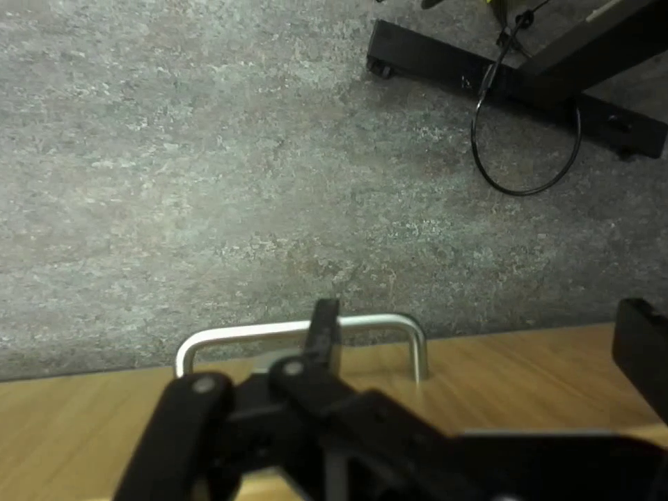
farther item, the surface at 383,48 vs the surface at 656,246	The surface at 656,246
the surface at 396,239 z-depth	0.961 meters
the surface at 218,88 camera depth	0.929 meters
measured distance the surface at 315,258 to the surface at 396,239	0.158 meters
